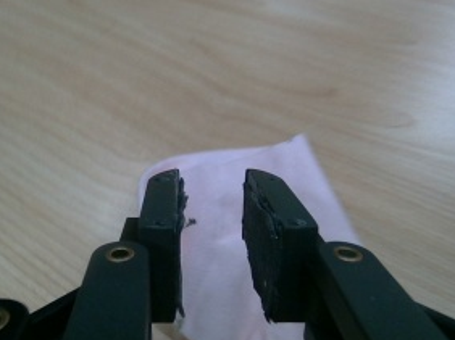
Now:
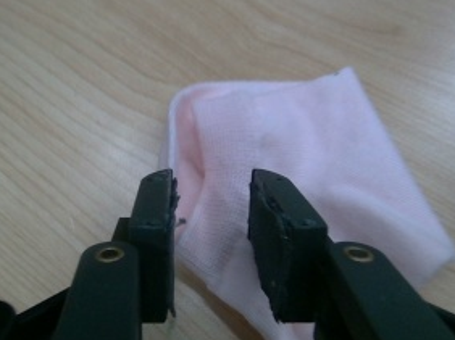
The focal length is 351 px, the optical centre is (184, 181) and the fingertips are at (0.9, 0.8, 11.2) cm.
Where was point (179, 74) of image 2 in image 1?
[149, 152]
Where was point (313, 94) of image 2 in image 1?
[270, 160]
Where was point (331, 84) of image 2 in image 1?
[285, 150]
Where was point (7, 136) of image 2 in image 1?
[5, 223]
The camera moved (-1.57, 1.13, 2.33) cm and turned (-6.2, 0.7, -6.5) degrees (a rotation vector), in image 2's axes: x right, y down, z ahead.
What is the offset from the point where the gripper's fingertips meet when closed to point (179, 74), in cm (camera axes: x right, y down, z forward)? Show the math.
In image 1: (149, 152)
Lens distortion: small
Without the rotation = (149, 152) rotated by (6.2, -0.7, 6.5) degrees = (150, 109)
Parallax in y = 109 − 74 = 35 px
Pixels from centre = 109 − 181 = -72 px
Depth = (focal length × move down − pixels from centre × move ahead) ÷ parallax = (351 × 1.13 − (-72) × 2.33) ÷ 35 = (396.63 − (-167.76)) ÷ 35 = 564.39 ÷ 35 = 16.1 cm
Right of the camera = (x − centre x) × depth ÷ focal length = (179 − 184) × 16.1 ÷ 351 = -0.2 cm
Down from the camera = (y − centre y) × depth ÷ focal length = (74 − 181) × 16.1 ÷ 351 = -4.9 cm
Offset = (right, down, depth) − fingertips = (-0.2, -4.9, 16.1) − (0.9, 0.8, 11.2) = (-1.1, -5.7, 4.9) cm
If I closed now, would that point be between the fingertips? no
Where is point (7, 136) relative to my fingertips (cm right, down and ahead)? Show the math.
In image 1: (5, 223)
Lens distortion: small
Without the rotation = (5, 223) rotated by (6.2, -0.7, 6.5) degrees = (-1, 164)
Parallax in y = 164 − 136 = 28 px
Pixels from centre = 164 − 181 = -17 px
Depth = (focal length × move down − pixels from centre × move ahead) ÷ parallax = (351 × 1.13 − (-17) × 2.33) ÷ 28 = (396.63 − (-39.61)) ÷ 28 = 436.24 ÷ 28 = 15.6 cm
Right of the camera = (x − centre x) × depth ÷ focal length = (7 − 184) × 15.6 ÷ 351 = -7.9 cm
Down from the camera = (y − centre y) × depth ÷ focal length = (136 − 181) × 15.6 ÷ 351 = -2.0 cm
Offset = (right, down, depth) − fingertips = (-7.9, -2.0, 15.6) − (0.9, 0.8, 11.2) = (-8.8, -2.8, 4.4) cm
If I closed now, would that point be between the fingertips? no
